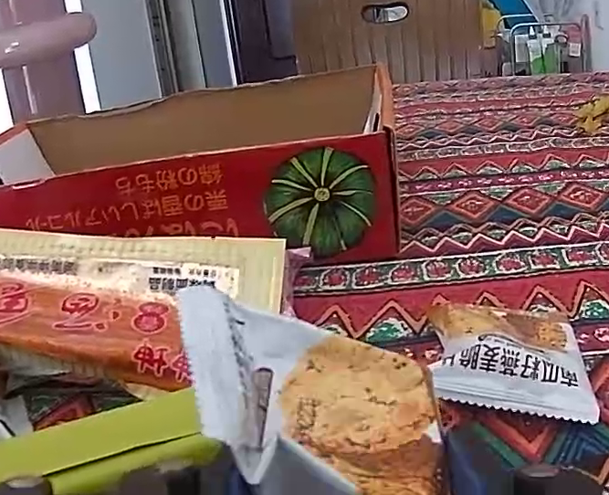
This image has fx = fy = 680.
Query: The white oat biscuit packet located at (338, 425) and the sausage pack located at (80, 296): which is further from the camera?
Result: The sausage pack.
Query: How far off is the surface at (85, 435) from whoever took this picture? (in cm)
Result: 21.5 cm.
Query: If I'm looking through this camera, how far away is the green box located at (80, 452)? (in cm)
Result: 20.6 cm.
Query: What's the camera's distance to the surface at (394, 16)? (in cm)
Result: 133.4 cm.
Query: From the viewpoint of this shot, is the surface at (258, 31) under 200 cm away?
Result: Nope.
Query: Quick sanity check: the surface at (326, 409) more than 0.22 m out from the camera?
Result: Nope.
